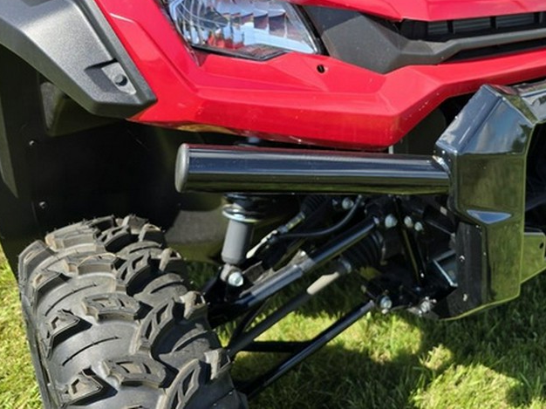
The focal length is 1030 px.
The real-world width of the black frame tube at (x=307, y=173) is close to 0.06 m.
